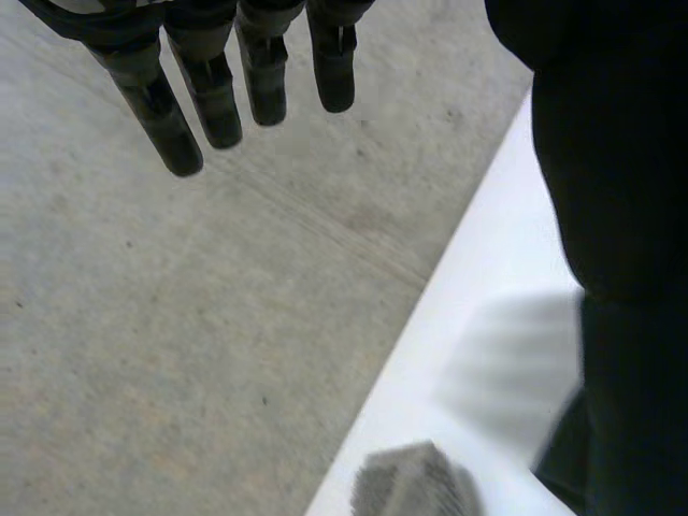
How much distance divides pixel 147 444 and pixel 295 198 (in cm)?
31.2

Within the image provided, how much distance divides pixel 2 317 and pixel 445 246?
19.44 inches

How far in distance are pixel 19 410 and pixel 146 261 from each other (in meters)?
0.193

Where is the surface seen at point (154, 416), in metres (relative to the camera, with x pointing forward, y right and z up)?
(0.446, -0.203, -0.165)

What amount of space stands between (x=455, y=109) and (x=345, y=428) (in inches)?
16.55

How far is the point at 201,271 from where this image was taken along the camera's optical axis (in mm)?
473

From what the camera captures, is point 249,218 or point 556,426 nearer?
point 556,426

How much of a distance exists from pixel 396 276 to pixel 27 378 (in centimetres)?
41.0

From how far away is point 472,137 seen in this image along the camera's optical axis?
548 millimetres

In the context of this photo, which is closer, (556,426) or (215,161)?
(556,426)

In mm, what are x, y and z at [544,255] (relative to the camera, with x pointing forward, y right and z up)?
(273, 130, 4)

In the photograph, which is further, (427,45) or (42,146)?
(427,45)

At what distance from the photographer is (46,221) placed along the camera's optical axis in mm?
453

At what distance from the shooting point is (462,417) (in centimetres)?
25.6

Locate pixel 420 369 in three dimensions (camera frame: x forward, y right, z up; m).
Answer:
(0.368, 0.066, -0.094)

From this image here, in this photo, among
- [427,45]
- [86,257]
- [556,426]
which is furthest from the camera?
[427,45]

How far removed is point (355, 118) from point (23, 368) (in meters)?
0.460

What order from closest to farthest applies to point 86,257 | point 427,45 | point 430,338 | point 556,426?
point 556,426
point 430,338
point 86,257
point 427,45

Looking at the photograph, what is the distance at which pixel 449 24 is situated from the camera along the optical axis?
22.22 inches

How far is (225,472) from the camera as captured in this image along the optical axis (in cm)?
45.0

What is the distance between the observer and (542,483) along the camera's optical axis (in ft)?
0.551

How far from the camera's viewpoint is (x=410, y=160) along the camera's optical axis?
0.530 m

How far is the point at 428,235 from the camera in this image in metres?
0.521
